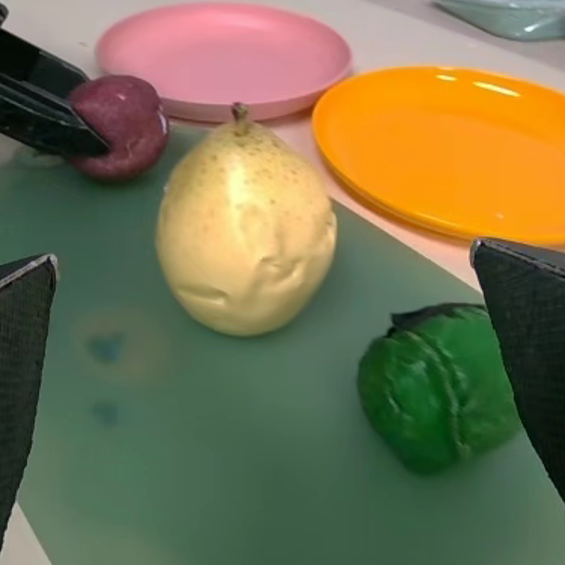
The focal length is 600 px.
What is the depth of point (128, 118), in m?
0.30
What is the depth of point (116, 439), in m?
0.21
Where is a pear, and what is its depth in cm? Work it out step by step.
Location: (246, 223)
Edges: (177, 299), (310, 165)
Size in the image = sqrt((310 - 177)**2 + (299 - 165)**2) = 189 px
Physical size ~ 7.2 cm
Distance from the camera = focal length * physical size / size in the image = 600 * 7.2 / 189 = 22.9 cm
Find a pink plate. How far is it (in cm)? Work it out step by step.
Location: (208, 58)
Edges: (98, 62), (350, 62)
Size in the image = 350 - 98 = 252 px
Physical size ~ 18.9 cm
Distance from the camera = focal length * physical size / size in the image = 600 * 18.9 / 252 = 45.0 cm
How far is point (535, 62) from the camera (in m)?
0.51
